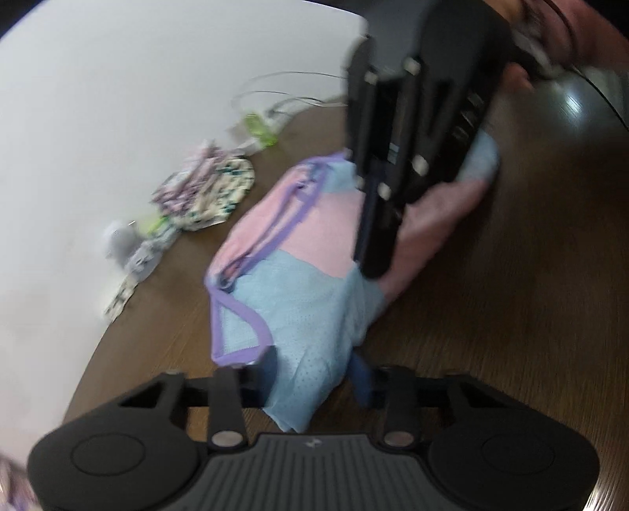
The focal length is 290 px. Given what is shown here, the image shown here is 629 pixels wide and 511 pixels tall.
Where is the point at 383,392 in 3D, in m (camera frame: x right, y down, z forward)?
(0.024, 0.037, 0.094)

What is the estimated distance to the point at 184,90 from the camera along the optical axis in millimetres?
565

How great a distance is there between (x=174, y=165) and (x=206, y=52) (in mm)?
354

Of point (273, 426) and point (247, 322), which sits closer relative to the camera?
point (273, 426)

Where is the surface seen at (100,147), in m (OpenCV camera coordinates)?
(-0.464, -0.297, 0.456)

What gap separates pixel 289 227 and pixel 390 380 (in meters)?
0.24

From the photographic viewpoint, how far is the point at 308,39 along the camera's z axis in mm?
803

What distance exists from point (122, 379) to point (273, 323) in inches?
11.48

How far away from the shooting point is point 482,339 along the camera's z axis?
0.14 m

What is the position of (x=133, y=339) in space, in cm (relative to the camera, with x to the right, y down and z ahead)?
(-28.1, 8.7, 38.9)

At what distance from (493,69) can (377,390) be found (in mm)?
130

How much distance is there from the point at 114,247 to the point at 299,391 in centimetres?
51.9

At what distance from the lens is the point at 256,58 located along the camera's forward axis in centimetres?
68.3

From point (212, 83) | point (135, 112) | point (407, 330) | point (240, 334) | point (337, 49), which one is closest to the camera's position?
point (407, 330)

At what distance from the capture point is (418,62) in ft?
0.33

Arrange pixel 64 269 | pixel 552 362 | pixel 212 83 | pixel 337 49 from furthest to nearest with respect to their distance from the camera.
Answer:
1. pixel 337 49
2. pixel 212 83
3. pixel 64 269
4. pixel 552 362

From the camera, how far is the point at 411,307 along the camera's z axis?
18.0 cm

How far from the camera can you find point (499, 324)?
0.14 metres

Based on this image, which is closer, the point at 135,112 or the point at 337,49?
the point at 135,112

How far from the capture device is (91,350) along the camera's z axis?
0.49 metres

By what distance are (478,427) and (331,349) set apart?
0.330ft

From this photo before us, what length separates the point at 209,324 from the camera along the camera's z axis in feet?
0.96

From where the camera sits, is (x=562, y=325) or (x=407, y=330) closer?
(x=562, y=325)
